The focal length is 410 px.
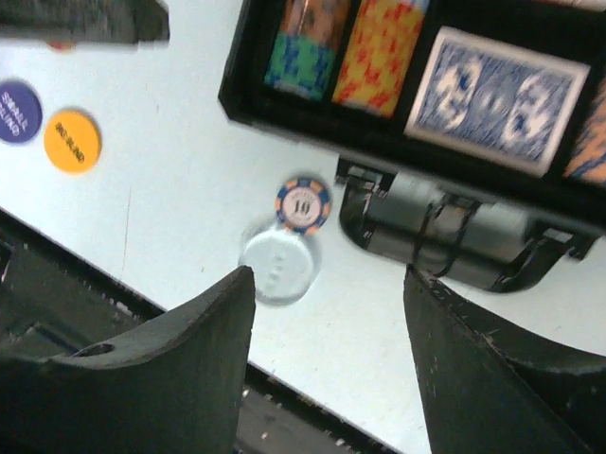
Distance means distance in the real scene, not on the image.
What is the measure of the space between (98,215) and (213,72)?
148 millimetres

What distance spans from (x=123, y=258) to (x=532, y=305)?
31.3 cm

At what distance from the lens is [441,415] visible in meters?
0.095

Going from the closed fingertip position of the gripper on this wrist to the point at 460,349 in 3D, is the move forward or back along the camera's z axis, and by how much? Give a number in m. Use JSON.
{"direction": "back", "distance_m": 0.068}

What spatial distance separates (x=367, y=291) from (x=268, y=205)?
0.098 m

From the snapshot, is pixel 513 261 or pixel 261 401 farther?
pixel 261 401

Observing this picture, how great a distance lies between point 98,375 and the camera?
0.050 metres

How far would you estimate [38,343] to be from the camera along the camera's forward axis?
358 mm

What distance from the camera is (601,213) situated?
0.723 feet

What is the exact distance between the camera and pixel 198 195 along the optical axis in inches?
12.49

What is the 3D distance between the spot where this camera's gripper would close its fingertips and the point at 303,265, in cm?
15.4

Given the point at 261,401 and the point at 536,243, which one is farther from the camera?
the point at 261,401

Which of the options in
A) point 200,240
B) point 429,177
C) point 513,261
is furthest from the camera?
point 200,240

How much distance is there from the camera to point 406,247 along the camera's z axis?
10.48 inches

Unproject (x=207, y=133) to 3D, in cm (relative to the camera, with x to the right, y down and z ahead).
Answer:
(-7.1, -7.0, 31.0)

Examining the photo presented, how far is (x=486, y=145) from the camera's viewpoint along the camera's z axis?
0.244 m

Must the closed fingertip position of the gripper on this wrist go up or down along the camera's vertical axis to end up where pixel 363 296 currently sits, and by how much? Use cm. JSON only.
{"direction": "down", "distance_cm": 3.4}

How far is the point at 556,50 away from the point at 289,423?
32.1cm

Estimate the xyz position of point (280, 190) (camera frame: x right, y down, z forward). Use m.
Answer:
(-0.016, -0.027, 0.301)

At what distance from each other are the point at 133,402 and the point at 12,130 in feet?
1.204

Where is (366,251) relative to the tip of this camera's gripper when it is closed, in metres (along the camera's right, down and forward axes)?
(0.035, -0.001, 0.132)

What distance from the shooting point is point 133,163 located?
1.067ft

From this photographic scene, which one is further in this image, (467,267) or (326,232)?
(326,232)

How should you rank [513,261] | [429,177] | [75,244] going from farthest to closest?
[75,244], [513,261], [429,177]

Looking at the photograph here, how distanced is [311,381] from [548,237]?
19.9 centimetres

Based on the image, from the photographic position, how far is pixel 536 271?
24.5 cm

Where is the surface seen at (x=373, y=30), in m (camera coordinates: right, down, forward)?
(0.041, -0.113, 0.232)
